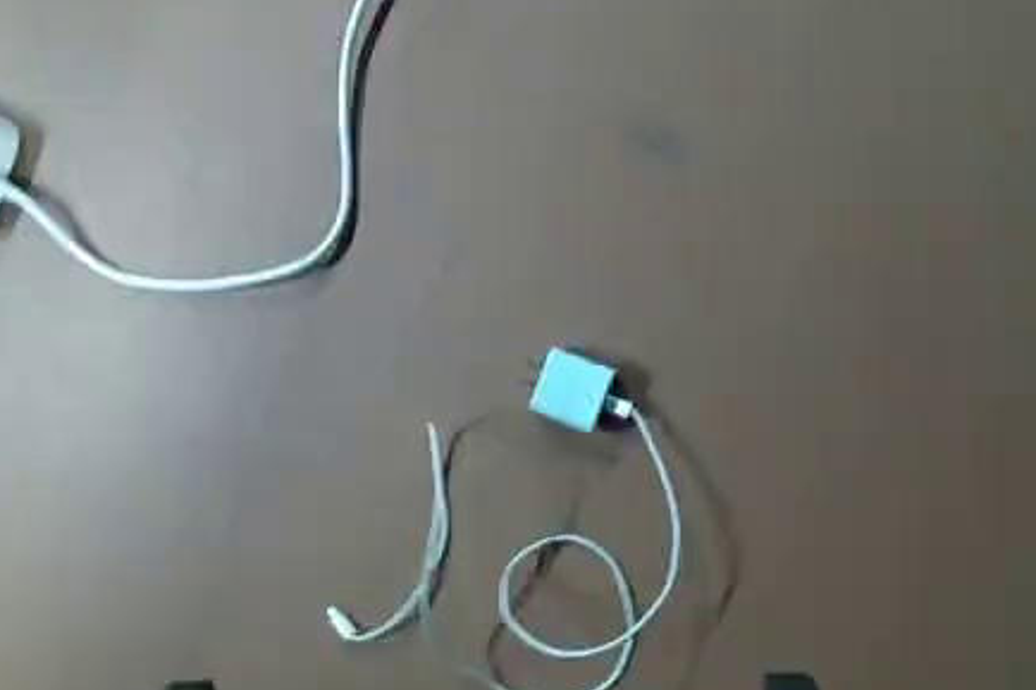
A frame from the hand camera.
the teal phone charger z distance from camera (centimetres) = 56.9
the teal phone charger breadth (centimetres) = 4.4
